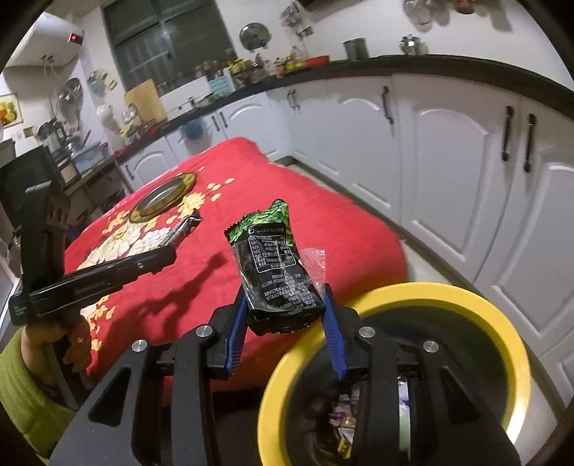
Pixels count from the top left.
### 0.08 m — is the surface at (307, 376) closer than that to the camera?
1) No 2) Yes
1

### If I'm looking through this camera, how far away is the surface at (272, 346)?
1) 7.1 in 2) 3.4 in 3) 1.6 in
1

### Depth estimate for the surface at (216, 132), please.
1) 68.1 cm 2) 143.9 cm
2

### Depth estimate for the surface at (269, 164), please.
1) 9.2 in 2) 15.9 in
2

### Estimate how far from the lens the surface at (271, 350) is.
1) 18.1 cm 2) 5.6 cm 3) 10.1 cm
1

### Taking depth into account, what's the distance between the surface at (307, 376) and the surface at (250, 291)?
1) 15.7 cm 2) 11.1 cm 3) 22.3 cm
1

